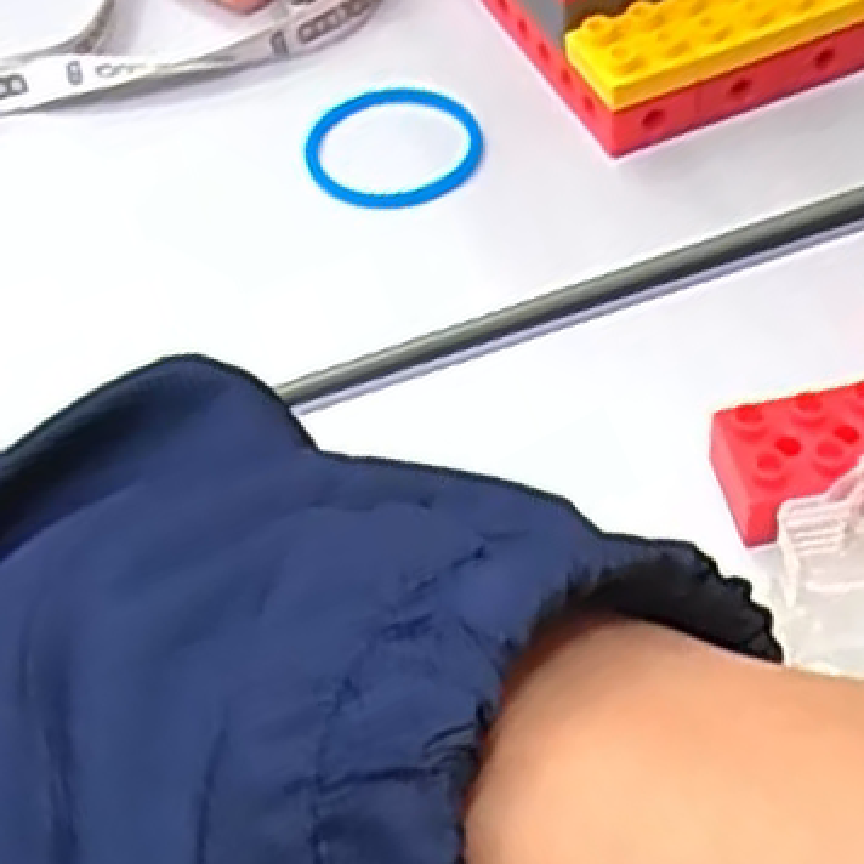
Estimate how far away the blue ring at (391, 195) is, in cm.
49.3
